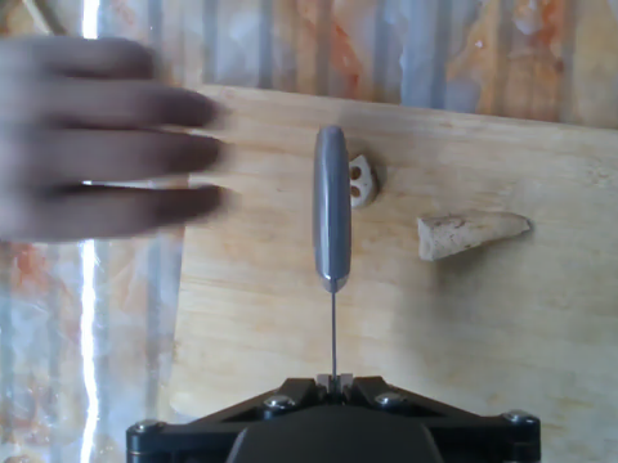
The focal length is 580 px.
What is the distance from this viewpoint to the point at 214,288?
41.6 centimetres

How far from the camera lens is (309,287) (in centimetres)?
40.3

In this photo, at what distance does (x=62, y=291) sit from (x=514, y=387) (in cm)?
33.7

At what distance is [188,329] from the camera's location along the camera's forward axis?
0.424 m

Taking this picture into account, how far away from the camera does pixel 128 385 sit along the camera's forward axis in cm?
45.6

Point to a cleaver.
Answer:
[331,205]

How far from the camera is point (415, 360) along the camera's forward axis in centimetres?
39.6

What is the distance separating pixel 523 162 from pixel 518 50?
2.93 inches

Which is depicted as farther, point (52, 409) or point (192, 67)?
point (52, 409)

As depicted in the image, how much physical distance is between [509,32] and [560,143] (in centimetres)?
8.0

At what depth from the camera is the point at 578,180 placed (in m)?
0.361

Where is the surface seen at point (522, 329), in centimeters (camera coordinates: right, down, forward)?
(14.2, 6.5, 38.0)

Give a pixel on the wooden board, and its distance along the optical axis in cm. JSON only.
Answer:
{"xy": [573, 336], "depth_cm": 37.5}

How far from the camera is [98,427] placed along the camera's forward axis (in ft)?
1.526

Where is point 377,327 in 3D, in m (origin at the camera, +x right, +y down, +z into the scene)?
(0.047, 0.066, 0.398)

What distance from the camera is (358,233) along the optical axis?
1.285 ft

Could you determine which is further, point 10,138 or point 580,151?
point 580,151

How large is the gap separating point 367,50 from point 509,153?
0.117 m
